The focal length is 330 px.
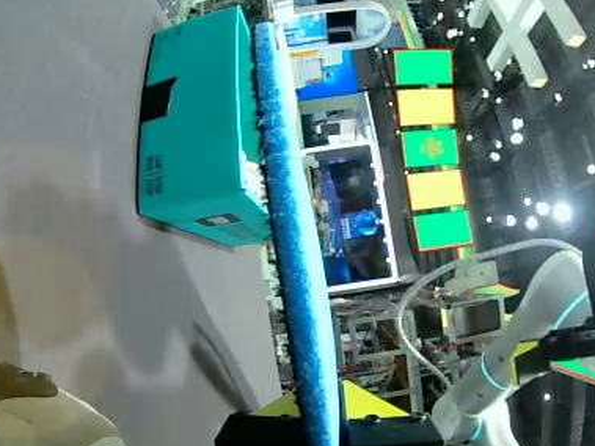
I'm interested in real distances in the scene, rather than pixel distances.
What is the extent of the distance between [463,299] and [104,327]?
2.39 metres

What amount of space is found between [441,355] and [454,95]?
6491mm

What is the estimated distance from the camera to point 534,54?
4.16 meters

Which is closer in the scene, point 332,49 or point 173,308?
point 173,308

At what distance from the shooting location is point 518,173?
5452 mm

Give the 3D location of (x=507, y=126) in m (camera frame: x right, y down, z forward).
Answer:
(4.149, -2.112, 5.576)

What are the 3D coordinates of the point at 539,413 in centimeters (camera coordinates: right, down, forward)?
(451.9, 355.4, 427.0)

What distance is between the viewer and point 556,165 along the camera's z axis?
4380mm

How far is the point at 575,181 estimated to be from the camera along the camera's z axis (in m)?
3.97

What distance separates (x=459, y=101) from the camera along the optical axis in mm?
6744

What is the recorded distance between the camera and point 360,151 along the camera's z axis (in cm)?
659.3

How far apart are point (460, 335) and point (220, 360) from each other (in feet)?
6.85

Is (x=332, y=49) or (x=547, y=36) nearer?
(x=547, y=36)

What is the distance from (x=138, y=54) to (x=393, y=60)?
720.4 centimetres

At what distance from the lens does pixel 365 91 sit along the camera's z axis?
264.17 inches

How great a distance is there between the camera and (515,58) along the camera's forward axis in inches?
189.07

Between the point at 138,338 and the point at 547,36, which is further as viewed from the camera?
the point at 547,36
